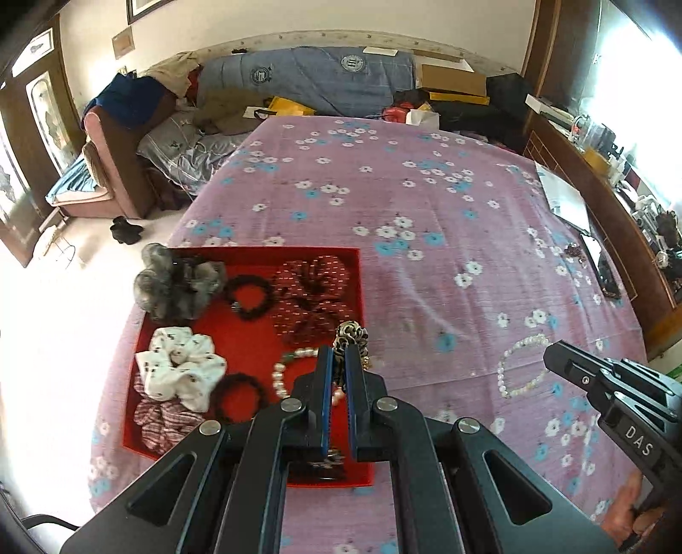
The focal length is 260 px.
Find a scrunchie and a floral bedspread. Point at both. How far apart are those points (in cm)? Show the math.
Scrunchie: pixel (309, 289), depth ≈ 26.3 cm
Floral bedspread: pixel (467, 272), depth ≈ 31.6 cm
Gap in the image plane ≈ 20.0 cm
Depth gap = 31.6 − 26.3 = 5.3 cm
Distance = √(gap in the image plane² + depth gap²) = √(20.0² + 5.3²) = 20.7 cm
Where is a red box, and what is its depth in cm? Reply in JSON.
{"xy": [252, 347], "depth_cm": 24.6}
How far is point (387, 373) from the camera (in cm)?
24.4
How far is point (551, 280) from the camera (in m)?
0.315
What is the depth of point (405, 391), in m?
0.234
